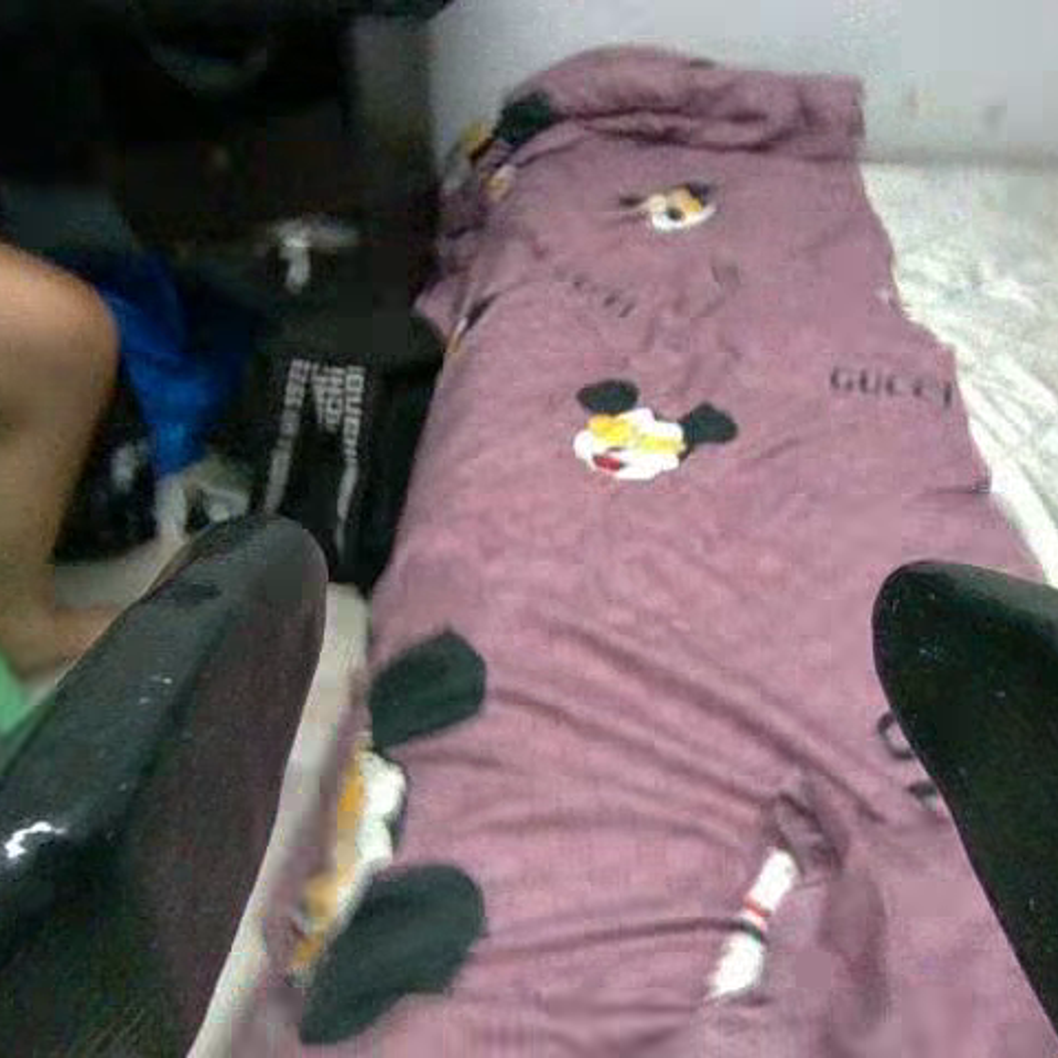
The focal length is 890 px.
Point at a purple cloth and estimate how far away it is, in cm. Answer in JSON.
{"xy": [684, 717], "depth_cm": 49.5}
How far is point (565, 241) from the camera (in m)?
0.978
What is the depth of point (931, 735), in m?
0.092
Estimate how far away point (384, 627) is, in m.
0.604
